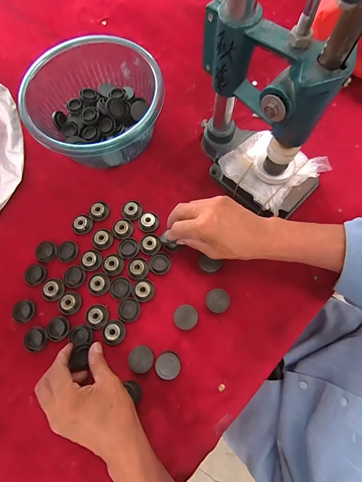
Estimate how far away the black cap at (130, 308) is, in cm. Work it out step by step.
Edges: (129, 297), (129, 322)
Actual size: about 3.6 cm
Size in pixels = 322 - 297 = 25 px
Focal length: about 250 px
Distance from the camera = focal length * actual size / size in pixels = 250 * 3.6 / 25 = 36.0 cm
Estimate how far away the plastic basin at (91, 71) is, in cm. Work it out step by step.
Edges: (18, 98), (164, 98)
Actual size: about 24.0 cm
Size in pixels = 164 - 18 = 146 px
Distance from the camera = focal length * actual size / size in pixels = 250 * 24.0 / 146 = 41.1 cm
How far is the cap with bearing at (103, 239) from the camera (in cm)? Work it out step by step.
Edges: (92, 239), (113, 239)
Actual size: about 3.4 cm
Size in pixels = 113 - 92 = 21 px
Distance from the camera = focal length * actual size / size in pixels = 250 * 3.4 / 21 = 40.5 cm
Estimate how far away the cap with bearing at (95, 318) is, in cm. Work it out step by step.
Edges: (97, 304), (97, 329)
Actual size: about 3.6 cm
Size in pixels = 329 - 304 = 25 px
Distance from the camera = focal length * actual size / size in pixels = 250 * 3.6 / 25 = 36.0 cm
